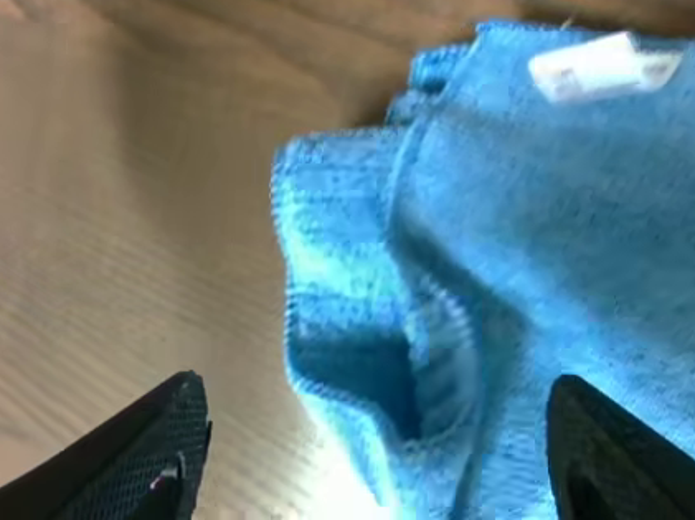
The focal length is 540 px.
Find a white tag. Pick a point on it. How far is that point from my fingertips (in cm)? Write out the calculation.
Where the fingertips would meet: pixel (370, 417), depth ≈ 9.5 cm
White tag: pixel (606, 70), depth ≈ 11.8 cm
Forward = object depth - fingertip depth = 11.8 - 9.5 = 2.3 cm
Right of the fingertips ≈ 5.2 cm
Down from the fingertips ≈ -6.8 cm
Straight-line distance = sqrt(forward^2 + right^2 + down^2) = sqrt(2.3^2 + 5.2^2 + (-6.8)^2) = 8.9 cm
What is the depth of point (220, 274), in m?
0.200
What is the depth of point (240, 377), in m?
0.197
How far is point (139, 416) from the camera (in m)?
0.074
